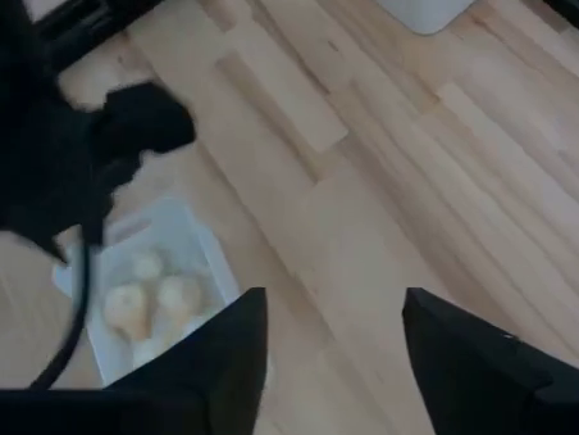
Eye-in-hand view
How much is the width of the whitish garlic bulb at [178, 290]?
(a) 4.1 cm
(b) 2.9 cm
a
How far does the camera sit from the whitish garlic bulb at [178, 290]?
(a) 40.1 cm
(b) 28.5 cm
a
